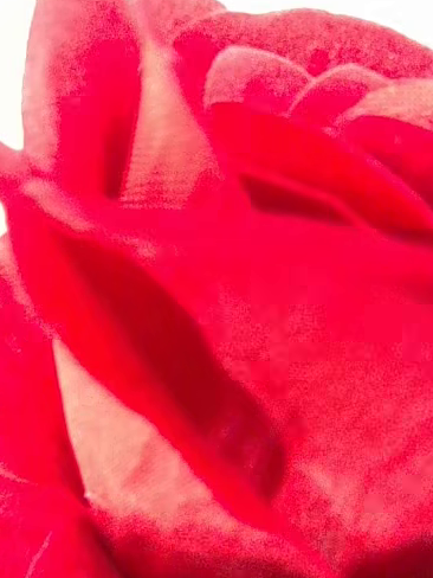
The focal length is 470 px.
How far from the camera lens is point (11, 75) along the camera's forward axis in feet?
0.668

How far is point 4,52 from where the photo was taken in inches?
7.97

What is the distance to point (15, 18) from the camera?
0.651ft

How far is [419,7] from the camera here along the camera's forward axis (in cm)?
17.4

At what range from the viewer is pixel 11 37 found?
201mm

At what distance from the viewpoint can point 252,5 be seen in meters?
0.183

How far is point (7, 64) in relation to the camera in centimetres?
20.3
